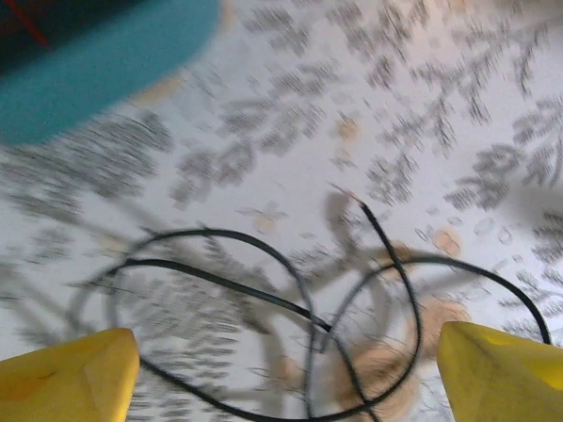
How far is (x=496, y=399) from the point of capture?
7.0cm

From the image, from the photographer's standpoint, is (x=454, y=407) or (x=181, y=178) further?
(x=181, y=178)

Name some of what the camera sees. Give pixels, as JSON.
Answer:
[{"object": "loose black cable", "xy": [258, 293]}]

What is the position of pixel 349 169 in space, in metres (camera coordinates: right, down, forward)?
(0.034, -0.021, 0.183)

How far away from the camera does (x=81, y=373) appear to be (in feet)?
0.234

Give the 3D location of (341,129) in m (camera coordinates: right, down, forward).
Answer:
(0.030, -0.041, 0.186)

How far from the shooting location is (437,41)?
194 mm

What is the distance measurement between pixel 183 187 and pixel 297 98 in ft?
0.241

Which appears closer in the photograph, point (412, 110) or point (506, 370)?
point (506, 370)

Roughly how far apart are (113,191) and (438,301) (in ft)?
0.545

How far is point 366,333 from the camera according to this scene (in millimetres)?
173

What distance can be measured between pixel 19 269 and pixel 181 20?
0.447ft

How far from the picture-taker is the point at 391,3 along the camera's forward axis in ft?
0.644

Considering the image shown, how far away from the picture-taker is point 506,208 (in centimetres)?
18.3

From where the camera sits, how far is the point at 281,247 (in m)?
0.177

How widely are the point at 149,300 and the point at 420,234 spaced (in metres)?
0.134

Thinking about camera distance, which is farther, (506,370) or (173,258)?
(173,258)

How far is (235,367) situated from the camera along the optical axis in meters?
0.169
